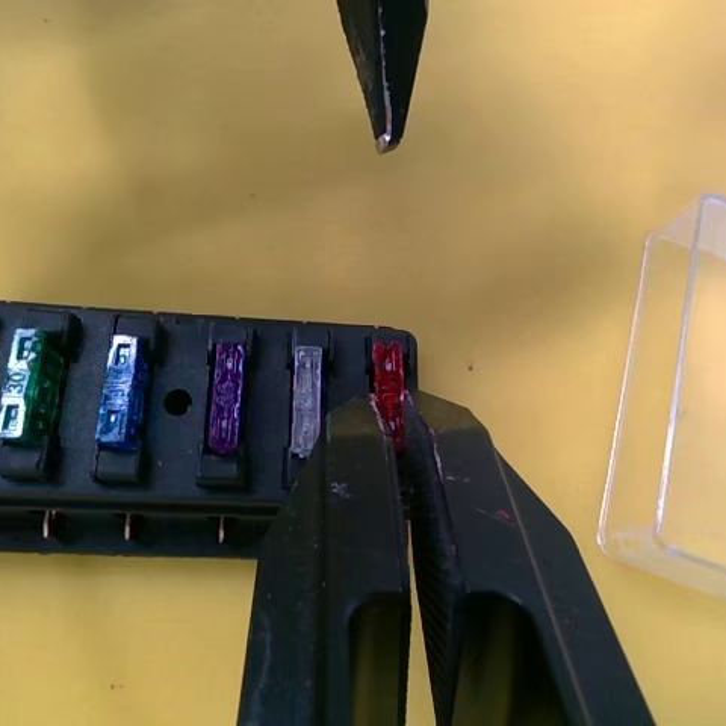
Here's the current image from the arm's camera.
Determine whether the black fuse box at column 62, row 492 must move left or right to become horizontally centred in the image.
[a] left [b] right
b

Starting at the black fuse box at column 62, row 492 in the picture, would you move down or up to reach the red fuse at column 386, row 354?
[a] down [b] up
b

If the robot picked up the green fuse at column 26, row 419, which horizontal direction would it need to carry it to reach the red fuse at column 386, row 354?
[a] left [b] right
b

